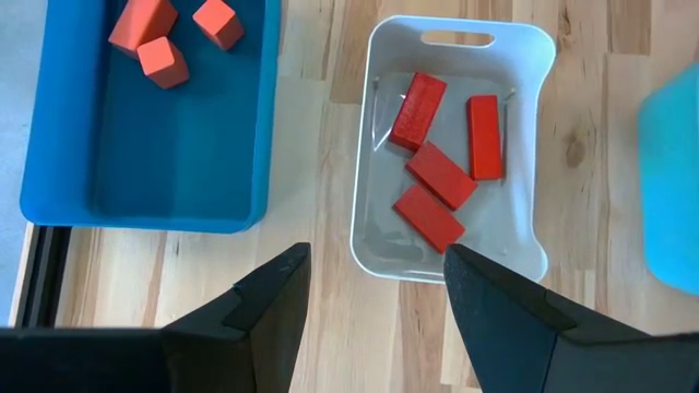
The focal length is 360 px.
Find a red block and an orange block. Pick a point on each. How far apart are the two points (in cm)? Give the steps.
Red block: at (426, 91), depth: about 30.5 cm
Orange block: at (161, 58), depth: about 31.5 cm
Difference across the image: about 23.8 cm
Depth difference = 31.5 - 30.5 = 1.0 cm
Total distance = sqrt(difference across the image^2 + depth difference^2) = sqrt(23.8^2 + 1.0^2) = 23.8 cm
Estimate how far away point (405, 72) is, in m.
0.335
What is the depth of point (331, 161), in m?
0.335
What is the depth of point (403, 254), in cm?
32.1
